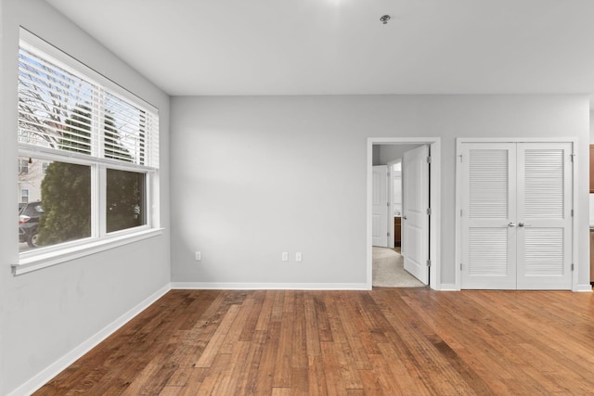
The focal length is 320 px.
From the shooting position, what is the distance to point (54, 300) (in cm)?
232

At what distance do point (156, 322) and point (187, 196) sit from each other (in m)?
1.74

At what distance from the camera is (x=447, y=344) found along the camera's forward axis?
278 cm

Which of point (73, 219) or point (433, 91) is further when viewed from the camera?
point (433, 91)

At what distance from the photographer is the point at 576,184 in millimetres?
4258

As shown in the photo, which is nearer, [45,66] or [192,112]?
[45,66]

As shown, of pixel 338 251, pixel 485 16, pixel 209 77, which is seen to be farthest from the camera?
pixel 338 251

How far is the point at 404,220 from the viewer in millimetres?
5570

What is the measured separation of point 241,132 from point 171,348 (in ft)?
9.09

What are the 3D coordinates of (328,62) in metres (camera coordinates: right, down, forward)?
(0.32, -1.39, 3.26)

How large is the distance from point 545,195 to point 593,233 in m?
0.89

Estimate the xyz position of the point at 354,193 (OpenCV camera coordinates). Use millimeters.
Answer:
(785, -64, 4367)

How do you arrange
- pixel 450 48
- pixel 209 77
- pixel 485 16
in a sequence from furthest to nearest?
pixel 209 77 > pixel 450 48 > pixel 485 16

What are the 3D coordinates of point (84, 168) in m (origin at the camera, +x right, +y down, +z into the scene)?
(-1.87, -0.26, 2.80)

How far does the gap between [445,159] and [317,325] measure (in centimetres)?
280

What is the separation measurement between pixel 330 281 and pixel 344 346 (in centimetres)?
165

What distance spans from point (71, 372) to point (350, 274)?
3155mm

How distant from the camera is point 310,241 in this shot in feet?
14.4

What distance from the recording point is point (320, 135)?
4359mm

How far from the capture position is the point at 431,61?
323 centimetres

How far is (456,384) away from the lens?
2195 millimetres

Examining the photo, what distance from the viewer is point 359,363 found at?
2.47 metres

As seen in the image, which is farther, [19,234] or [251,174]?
[251,174]
